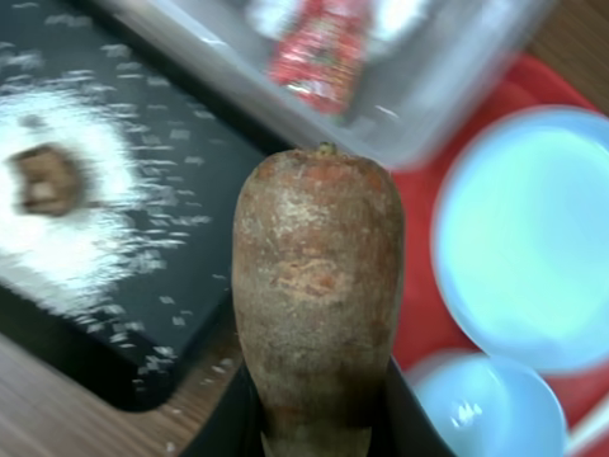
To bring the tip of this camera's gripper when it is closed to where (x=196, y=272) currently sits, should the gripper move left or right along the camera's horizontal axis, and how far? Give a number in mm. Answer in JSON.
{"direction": "left", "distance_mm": 75}

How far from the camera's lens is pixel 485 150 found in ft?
0.95

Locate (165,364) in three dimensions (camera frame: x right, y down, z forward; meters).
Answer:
(-0.094, 0.092, 0.281)

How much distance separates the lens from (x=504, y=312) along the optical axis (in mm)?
296

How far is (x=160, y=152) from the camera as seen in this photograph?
27.5cm

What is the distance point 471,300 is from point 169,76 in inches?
10.18

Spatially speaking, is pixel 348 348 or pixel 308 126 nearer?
pixel 348 348

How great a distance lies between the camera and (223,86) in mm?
251

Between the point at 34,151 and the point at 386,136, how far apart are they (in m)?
0.23

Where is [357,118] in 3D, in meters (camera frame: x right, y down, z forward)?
(0.036, -0.075, 0.279)

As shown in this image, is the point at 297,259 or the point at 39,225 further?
the point at 39,225

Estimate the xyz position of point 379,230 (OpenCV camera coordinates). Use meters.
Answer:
(0.014, 0.000, 0.074)

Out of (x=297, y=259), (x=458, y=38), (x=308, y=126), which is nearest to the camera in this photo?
(x=297, y=259)

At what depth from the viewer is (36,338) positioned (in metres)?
0.27

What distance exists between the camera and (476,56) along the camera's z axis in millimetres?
282

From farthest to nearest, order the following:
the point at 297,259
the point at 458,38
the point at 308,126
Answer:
the point at 458,38, the point at 308,126, the point at 297,259

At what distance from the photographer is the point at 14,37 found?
0.26 m

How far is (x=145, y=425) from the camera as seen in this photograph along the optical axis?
28.5 centimetres

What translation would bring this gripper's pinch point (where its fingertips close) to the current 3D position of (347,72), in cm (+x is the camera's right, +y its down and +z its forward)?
(2.3, -12.9, 15.5)

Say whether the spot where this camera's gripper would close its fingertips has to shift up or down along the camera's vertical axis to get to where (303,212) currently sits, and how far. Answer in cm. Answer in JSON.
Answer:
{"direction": "up", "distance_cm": 3.7}

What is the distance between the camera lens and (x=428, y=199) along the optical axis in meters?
0.29

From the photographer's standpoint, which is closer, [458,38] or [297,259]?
[297,259]

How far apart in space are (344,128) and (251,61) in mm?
74

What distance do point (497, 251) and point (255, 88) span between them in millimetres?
203

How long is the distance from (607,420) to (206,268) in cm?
31.9

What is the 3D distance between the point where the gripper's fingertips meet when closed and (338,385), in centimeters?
2.2

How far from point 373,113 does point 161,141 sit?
0.468 ft
